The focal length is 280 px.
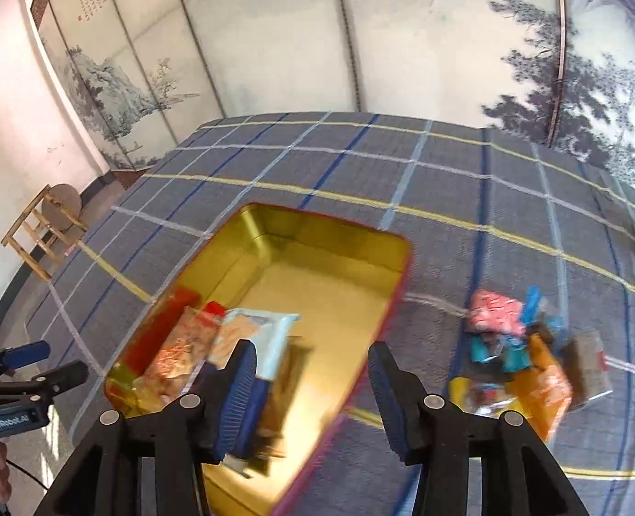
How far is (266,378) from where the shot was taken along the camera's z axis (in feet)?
0.568

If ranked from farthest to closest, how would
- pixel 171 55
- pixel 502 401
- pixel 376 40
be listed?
pixel 171 55 > pixel 376 40 > pixel 502 401

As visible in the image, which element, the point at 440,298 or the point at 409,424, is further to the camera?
the point at 440,298

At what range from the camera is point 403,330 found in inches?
8.47

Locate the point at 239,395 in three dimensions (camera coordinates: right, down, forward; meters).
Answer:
(-0.026, 0.047, 0.085)

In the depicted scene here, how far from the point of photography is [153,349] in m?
0.215

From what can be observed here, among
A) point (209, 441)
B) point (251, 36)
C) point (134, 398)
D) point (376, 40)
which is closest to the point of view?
point (209, 441)

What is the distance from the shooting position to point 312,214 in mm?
252

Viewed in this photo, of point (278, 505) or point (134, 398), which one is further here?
point (134, 398)

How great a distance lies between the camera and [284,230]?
0.957 feet

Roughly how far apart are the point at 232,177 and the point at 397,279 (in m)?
0.314

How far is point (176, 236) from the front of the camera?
1.164 ft

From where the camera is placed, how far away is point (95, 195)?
7.564 feet

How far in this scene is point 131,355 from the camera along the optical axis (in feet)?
0.635

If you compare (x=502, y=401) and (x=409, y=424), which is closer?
(x=409, y=424)

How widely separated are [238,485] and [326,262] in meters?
0.214

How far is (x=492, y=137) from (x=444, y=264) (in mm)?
320

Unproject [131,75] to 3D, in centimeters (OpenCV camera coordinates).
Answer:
(-86.7, -88.5, 91.3)

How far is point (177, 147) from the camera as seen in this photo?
1.998 ft

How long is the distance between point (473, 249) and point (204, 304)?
277 millimetres

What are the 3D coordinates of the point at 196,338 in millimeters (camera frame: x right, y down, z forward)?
(-97, 64, 206)

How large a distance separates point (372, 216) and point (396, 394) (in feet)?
0.816

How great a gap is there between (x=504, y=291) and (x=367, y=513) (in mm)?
215
